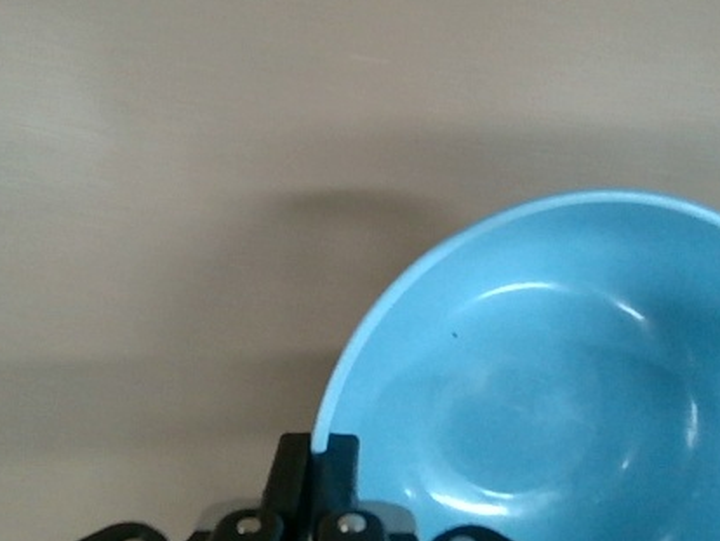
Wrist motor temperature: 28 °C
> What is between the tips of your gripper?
The rim of a blue bowl
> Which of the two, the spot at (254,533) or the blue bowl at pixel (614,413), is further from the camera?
blue bowl at pixel (614,413)
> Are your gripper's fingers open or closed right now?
They are closed on the rim of the bowl.
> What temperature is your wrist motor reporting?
My wrist motor is reporting 28 °C.
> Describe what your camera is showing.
A black gripper is at the rim of a shiny blue bowl, with a plain greyish-beige surface behind it.
